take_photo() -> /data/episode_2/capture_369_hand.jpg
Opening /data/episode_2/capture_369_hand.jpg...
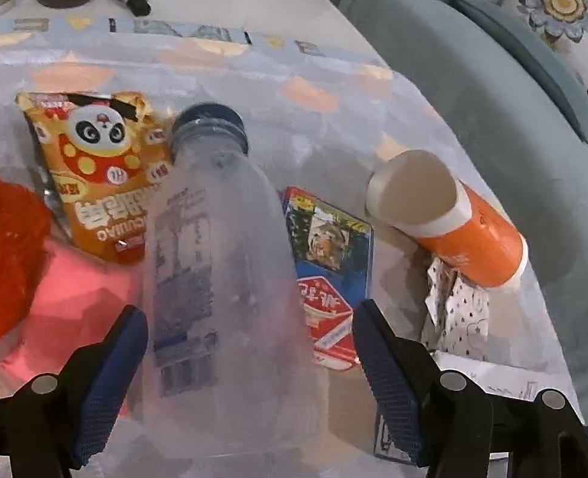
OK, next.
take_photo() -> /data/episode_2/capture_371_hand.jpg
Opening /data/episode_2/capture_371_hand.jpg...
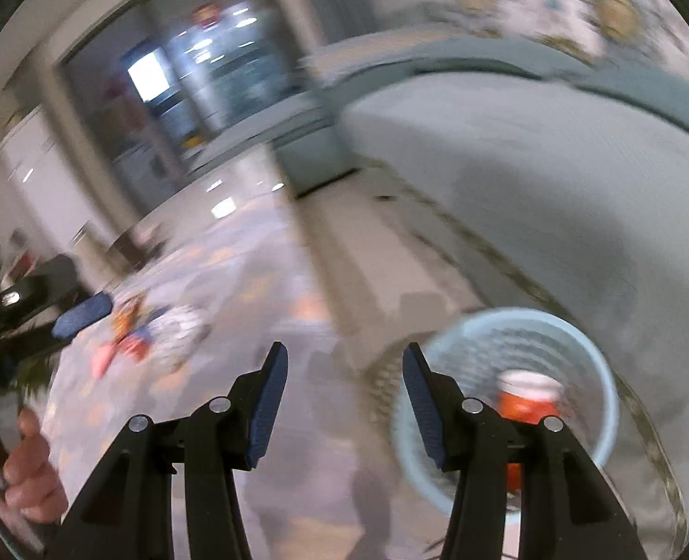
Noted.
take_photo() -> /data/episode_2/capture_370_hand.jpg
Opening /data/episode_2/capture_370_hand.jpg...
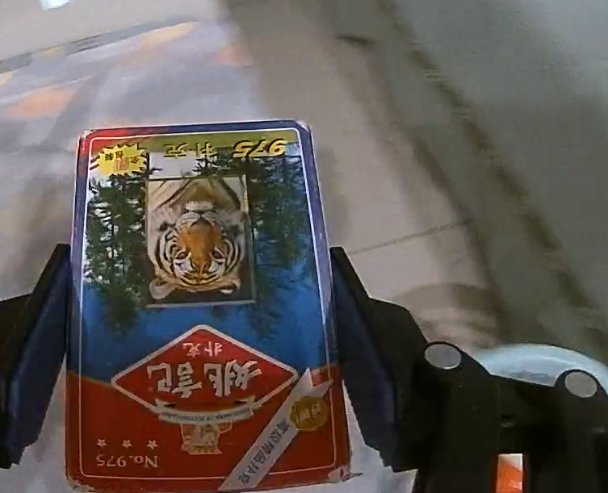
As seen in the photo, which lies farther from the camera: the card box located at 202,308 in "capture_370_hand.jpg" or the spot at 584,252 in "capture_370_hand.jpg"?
The spot at 584,252 in "capture_370_hand.jpg".
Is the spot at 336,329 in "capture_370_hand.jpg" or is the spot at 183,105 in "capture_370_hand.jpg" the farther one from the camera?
The spot at 183,105 in "capture_370_hand.jpg".
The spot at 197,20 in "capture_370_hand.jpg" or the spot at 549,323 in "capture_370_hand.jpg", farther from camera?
The spot at 549,323 in "capture_370_hand.jpg".
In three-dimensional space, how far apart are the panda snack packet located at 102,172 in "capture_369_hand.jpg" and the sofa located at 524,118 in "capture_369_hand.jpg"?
71.8 cm.
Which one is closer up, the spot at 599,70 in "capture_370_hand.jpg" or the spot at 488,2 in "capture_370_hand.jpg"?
The spot at 599,70 in "capture_370_hand.jpg".
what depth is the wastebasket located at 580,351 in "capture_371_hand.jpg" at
26.0 cm.
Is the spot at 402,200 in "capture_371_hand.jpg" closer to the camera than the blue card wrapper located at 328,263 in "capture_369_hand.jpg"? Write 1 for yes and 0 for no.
0
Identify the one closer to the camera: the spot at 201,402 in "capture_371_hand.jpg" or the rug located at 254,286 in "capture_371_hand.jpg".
The spot at 201,402 in "capture_371_hand.jpg".
